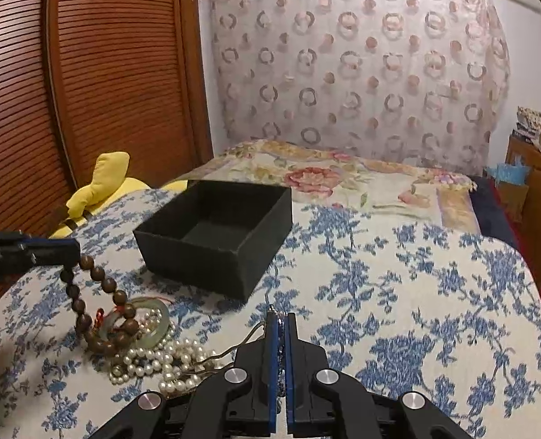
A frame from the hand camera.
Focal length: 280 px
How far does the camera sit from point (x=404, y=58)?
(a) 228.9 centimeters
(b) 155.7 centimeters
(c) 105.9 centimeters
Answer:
b
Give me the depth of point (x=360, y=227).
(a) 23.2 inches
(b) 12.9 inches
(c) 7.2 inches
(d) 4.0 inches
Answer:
b
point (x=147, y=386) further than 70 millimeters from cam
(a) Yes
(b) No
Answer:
a
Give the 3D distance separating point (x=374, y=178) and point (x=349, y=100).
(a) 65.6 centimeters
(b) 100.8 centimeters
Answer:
b
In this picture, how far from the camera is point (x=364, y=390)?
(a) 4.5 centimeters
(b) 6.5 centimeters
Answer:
b
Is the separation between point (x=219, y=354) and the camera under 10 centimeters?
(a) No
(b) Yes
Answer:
a
